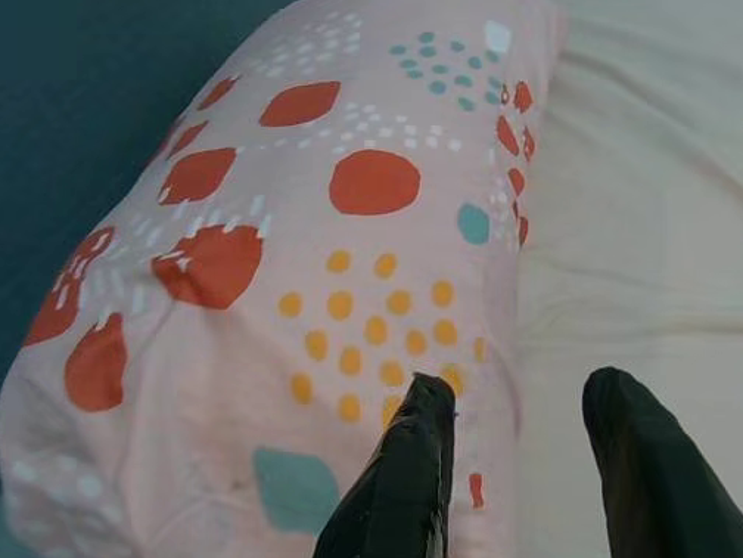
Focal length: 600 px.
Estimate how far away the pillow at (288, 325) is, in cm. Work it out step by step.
Physical size ≈ 29.3 cm
Opposite edges: (44, 305), (514, 345)
Apparent size = sqrt((514 - 44)^2 + (345 - 305)^2) = 472 px
Depth = focal length * physical size / apparent size = 600 * 29.3 / 472 = 37.2 cm
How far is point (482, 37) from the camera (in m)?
0.50
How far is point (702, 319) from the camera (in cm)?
45.0
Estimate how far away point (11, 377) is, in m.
0.36
